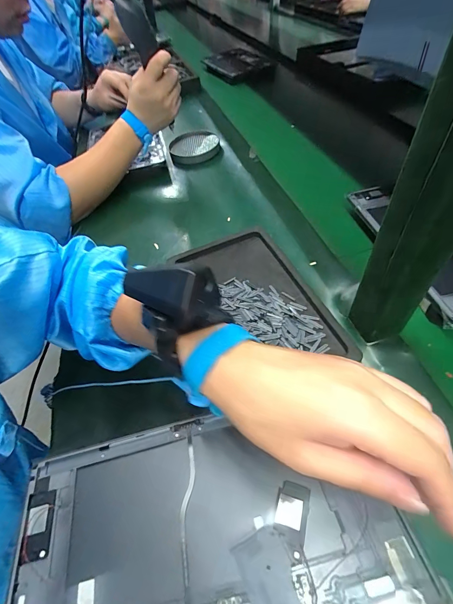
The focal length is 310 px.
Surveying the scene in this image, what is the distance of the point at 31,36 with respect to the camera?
1001mm

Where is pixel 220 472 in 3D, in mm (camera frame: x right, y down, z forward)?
(-5, 127, 238)

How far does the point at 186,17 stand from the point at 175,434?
226.4 cm

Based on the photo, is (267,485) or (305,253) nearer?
(267,485)

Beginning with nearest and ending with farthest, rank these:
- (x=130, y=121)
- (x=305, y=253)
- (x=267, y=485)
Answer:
(x=267, y=485) → (x=305, y=253) → (x=130, y=121)

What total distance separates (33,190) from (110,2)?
5.120ft

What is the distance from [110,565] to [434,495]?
201mm

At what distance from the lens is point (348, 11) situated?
118.6cm

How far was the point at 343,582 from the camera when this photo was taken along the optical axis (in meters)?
0.190

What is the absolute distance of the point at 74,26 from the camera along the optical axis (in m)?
1.157

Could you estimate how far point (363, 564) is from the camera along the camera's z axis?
19.5 cm

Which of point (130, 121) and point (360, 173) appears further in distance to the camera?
point (360, 173)

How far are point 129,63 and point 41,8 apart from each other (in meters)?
0.350

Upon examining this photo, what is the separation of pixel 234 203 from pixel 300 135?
0.329 metres

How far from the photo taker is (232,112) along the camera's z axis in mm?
949

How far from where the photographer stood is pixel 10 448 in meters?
0.251

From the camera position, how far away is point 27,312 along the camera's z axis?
0.254 m

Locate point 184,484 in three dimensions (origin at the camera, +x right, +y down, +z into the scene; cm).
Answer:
(-3.2, 13.4, 23.5)

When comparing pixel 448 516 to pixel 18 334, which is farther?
pixel 18 334

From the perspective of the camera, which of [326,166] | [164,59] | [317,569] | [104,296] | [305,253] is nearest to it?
[317,569]

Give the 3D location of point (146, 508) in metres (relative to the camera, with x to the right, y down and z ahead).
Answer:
(-0.058, 0.149, 0.229)

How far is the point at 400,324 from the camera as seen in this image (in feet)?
0.996

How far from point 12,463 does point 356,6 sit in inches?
69.98
